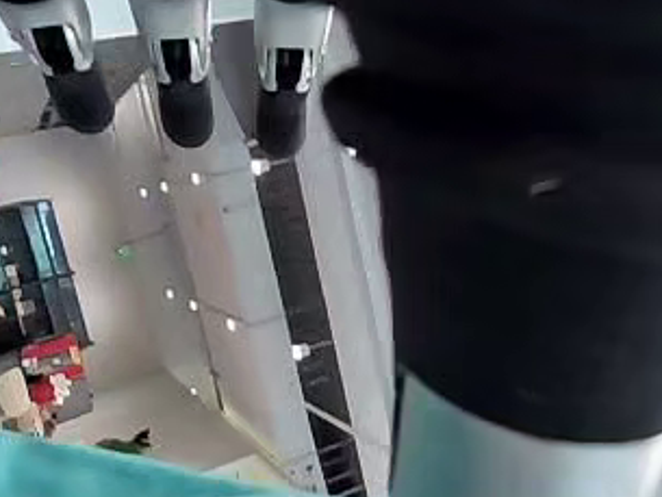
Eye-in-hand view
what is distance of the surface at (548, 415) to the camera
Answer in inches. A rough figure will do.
3 inches
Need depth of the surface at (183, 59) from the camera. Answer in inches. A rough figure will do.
7 inches
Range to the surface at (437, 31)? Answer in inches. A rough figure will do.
2 inches
